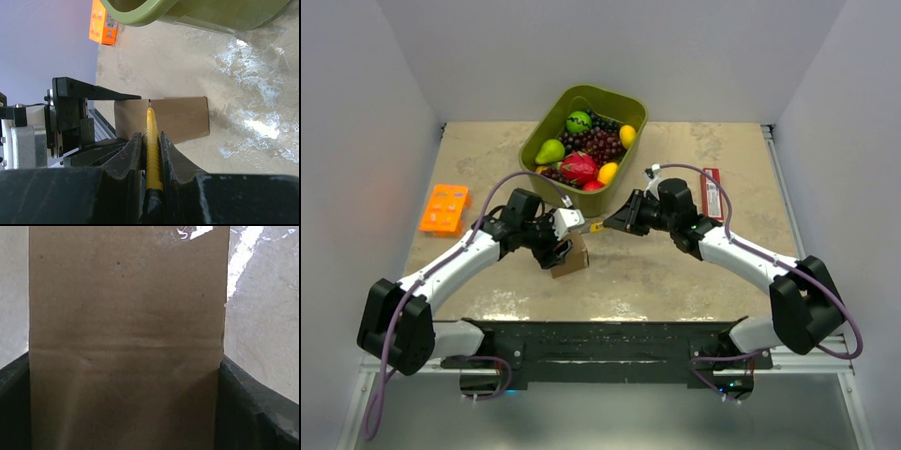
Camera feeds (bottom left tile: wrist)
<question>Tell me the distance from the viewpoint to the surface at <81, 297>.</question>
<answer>The surface at <81, 297> sits about 11.7 cm away.</answer>
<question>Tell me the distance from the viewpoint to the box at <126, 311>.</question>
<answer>The box at <126, 311> sits about 11.9 cm away.</answer>
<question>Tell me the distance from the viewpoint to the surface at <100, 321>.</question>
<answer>The surface at <100, 321> sits about 11.9 cm away.</answer>
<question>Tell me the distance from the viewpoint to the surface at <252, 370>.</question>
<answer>The surface at <252, 370> sits about 24.4 cm away.</answer>
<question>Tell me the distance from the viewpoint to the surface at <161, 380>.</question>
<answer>The surface at <161, 380> sits about 12.5 cm away.</answer>
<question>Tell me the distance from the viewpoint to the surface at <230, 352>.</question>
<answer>The surface at <230, 352> sits about 24.0 cm away.</answer>
